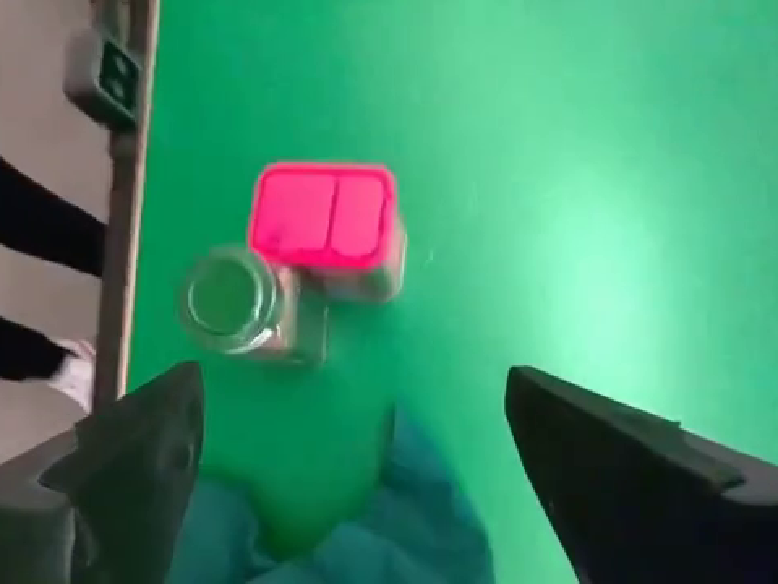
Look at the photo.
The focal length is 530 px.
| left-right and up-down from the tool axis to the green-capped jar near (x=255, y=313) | 3 cm left / 3 cm down |
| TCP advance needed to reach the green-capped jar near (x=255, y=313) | 10 cm |
